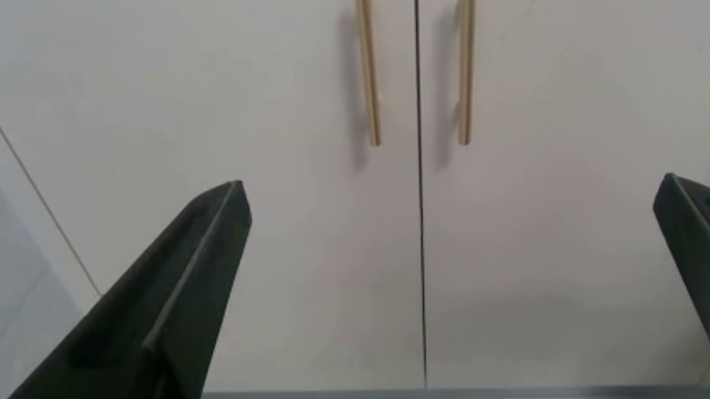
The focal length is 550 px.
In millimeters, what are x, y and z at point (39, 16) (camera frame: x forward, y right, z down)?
(435, -233, -136)

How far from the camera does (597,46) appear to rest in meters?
0.411

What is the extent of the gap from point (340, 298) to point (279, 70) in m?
0.280

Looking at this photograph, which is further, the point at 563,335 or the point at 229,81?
the point at 563,335

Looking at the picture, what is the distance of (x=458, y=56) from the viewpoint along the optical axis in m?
0.425

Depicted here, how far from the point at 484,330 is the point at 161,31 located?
1.541 feet

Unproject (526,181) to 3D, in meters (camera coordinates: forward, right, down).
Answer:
(0.500, 0.161, -0.017)

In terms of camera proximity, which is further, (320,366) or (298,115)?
(320,366)

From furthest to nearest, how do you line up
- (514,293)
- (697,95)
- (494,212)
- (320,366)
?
(320,366), (514,293), (494,212), (697,95)

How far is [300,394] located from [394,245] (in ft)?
1.395

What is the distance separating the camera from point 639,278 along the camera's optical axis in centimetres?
57.9

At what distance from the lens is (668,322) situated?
0.627 m

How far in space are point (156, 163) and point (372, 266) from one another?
0.234 meters

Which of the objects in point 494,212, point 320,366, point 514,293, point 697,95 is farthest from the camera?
point 320,366

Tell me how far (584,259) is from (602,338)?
0.159m

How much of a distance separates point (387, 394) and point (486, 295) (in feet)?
1.095

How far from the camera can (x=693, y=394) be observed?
31.68 inches

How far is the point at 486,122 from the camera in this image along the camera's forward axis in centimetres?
46.2

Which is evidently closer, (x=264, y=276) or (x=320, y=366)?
(x=264, y=276)

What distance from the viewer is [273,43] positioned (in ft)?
1.412

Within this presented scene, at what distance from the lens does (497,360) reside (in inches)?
27.20

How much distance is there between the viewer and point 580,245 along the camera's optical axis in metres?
0.550

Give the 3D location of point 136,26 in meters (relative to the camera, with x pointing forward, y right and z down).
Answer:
(0.431, -0.163, -0.129)
